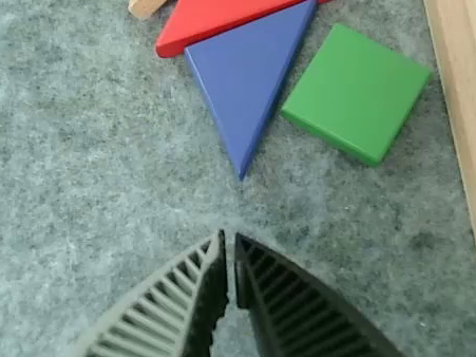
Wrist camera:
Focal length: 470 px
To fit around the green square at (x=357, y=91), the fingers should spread 33 millimeters.
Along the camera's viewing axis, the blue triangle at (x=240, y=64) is 150 millimeters out.
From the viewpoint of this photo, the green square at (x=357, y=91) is 145 millimeters away.
